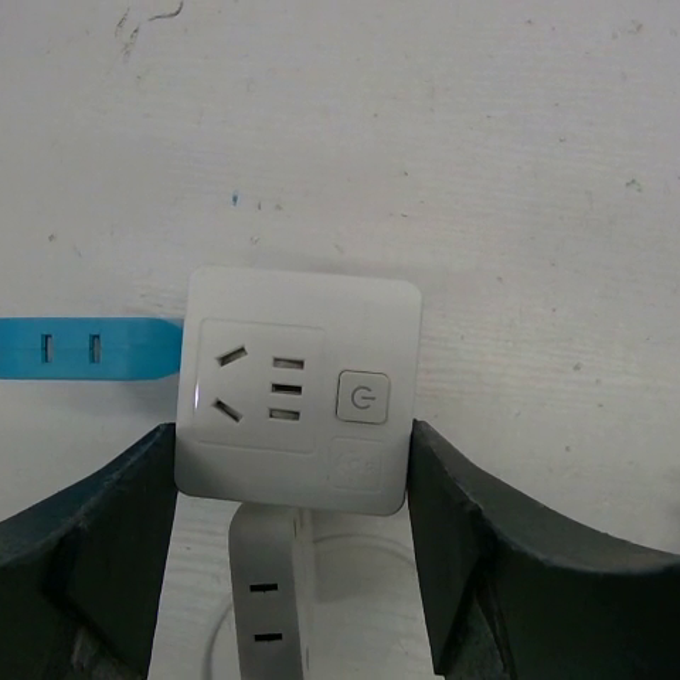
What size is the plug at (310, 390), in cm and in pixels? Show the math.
Actual size ≈ 5.6 cm
Edges: (181, 378), (412, 400)
Size in the image = √((412 − 181)² + (400 − 378)²) = 232 px
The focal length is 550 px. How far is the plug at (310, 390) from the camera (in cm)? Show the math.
Distance = focal length × actual size / size in the image = 550 × 5.6 / 232 = 13.3 cm
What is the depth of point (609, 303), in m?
0.210
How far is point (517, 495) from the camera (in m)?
0.096
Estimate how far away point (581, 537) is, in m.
0.076
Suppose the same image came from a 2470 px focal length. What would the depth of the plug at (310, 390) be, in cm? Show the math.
Distance = focal length × actual size / size in the image = 2470 × 5.6 / 232 = 59.6 cm
